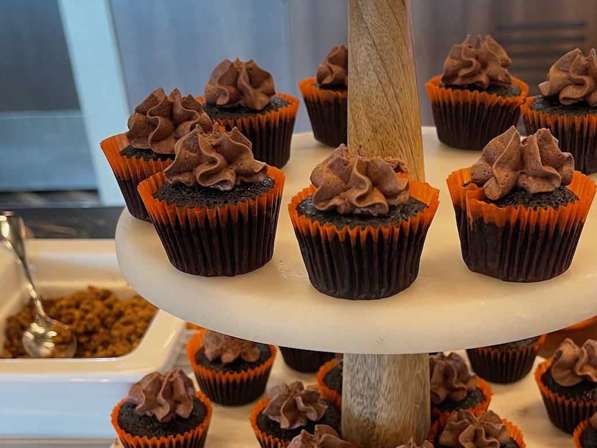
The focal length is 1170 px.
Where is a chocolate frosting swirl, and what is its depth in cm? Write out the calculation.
Location: (214, 160)
Edge pixels: (164, 167), (266, 165)
Span in pixels = √((266 − 164)² + (167 − 165)²) = 102 px
Real span ≈ 3.9 cm
Depth = focal length × real span ÷ span in pixels = 1170 × 3.9 ÷ 102 = 44.7 cm
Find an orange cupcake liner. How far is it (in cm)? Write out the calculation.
Location: (363, 249)
Edge pixels: (303, 260), (424, 239)
Span in pixels = √((424 − 303)² + (260 − 239)²) = 123 px
Real span ≈ 4.5 cm
Depth = focal length × real span ÷ span in pixels = 1170 × 4.5 ÷ 123 = 42.8 cm
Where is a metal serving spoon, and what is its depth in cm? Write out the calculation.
Location: (40, 324)
Edge pixels: (4, 211), (56, 357)
Span in pixels = √((56 − 4)² + (357 − 211)²) = 155 px
Real span ≈ 9.4 cm
Depth = focal length × real span ÷ span in pixels = 1170 × 9.4 ÷ 155 = 71.0 cm
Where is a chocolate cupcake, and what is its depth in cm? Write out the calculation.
Location: (361, 225)
Edge pixels: (358, 297), (365, 157)
Span in pixels = √((365 − 358)² + (297 − 157)²) = 140 px
Real span ≈ 5.2 cm
Depth = focal length × real span ÷ span in pixels = 1170 × 5.2 ÷ 140 = 43.5 cm
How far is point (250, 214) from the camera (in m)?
0.441
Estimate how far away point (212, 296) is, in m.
0.437
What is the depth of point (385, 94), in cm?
46.2
